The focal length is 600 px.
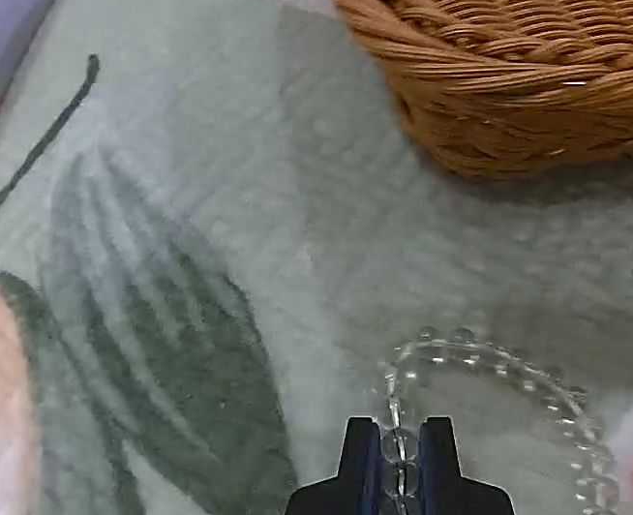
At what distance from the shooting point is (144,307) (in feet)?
0.489

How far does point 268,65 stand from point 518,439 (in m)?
0.152

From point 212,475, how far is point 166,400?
0.070 feet

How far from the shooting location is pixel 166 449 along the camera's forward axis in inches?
5.01

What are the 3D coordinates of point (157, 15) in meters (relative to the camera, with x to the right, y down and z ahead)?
(-0.071, -0.103, 0.236)

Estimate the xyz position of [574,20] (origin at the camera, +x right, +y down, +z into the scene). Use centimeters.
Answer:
(9.7, -9.4, 20.4)

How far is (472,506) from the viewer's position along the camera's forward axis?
8.3cm

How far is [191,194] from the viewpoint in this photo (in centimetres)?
17.2

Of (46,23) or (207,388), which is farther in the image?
(46,23)

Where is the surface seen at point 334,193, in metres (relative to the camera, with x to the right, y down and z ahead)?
(0.005, -0.018, 0.171)

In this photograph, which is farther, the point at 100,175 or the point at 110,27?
the point at 110,27

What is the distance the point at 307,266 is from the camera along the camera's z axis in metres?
0.155

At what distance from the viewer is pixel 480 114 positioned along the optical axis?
0.441ft

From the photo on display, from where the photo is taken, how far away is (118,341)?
0.470 ft

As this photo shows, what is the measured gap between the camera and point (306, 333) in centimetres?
14.4

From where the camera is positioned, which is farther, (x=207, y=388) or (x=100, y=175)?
(x=100, y=175)

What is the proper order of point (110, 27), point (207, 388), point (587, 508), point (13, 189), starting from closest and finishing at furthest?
1. point (587, 508)
2. point (207, 388)
3. point (13, 189)
4. point (110, 27)

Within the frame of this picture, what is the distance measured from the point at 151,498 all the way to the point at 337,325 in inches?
2.37

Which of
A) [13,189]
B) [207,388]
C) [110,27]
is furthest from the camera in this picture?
[110,27]

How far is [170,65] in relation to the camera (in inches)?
8.34

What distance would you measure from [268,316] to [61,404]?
0.056 metres

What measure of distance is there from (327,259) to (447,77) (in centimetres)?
6.3

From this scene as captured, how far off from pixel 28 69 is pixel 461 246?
18.5 cm
